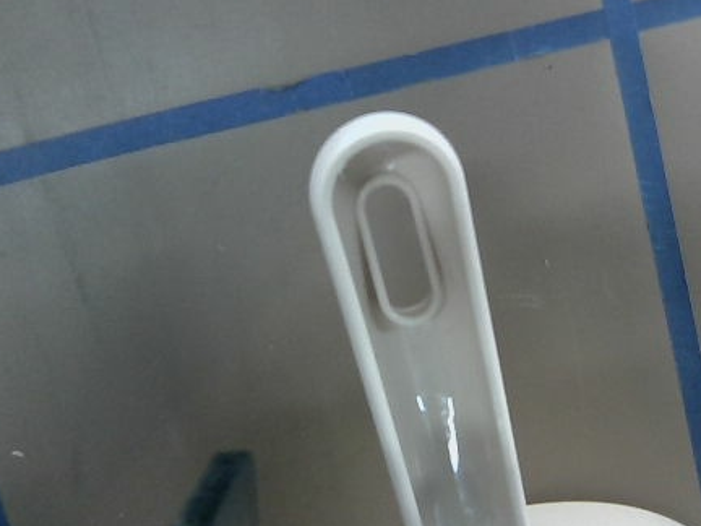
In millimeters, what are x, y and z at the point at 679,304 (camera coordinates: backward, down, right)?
(-252, 14, 113)

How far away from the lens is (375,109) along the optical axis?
0.242 m

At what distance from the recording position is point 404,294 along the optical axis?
0.819 feet

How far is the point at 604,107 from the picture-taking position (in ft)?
0.799

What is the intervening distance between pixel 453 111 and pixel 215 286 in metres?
0.095

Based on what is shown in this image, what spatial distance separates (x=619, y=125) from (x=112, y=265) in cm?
16.9

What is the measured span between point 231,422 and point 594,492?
128 mm

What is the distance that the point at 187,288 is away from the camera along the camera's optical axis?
24.8 centimetres

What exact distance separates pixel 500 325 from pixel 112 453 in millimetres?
133

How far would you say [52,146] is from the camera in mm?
242

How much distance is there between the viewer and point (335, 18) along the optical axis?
23.9 centimetres

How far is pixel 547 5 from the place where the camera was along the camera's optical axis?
24.0cm

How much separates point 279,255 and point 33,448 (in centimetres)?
10.0

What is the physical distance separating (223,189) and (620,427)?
157mm

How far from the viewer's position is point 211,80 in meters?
0.241

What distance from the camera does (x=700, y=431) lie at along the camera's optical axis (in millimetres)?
257

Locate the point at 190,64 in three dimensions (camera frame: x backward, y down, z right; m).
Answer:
(-0.240, -0.061, -0.049)

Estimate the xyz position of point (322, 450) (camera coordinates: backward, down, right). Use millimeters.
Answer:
(-255, 63, -9)
